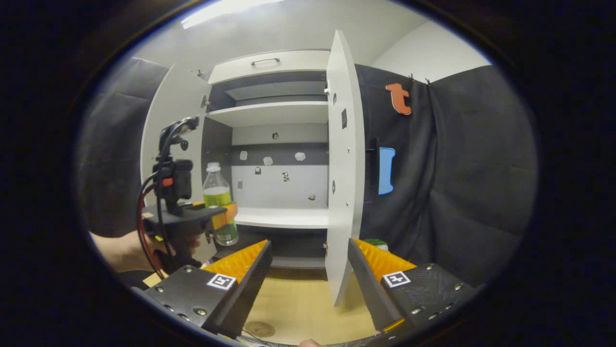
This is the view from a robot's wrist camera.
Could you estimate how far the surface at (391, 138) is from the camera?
82.5 cm
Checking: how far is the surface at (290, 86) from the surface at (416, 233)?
139.4 cm
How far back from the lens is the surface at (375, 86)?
77.5 cm
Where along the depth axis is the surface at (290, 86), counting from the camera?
60.1 cm
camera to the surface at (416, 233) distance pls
93.0 cm
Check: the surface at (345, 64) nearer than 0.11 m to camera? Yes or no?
no
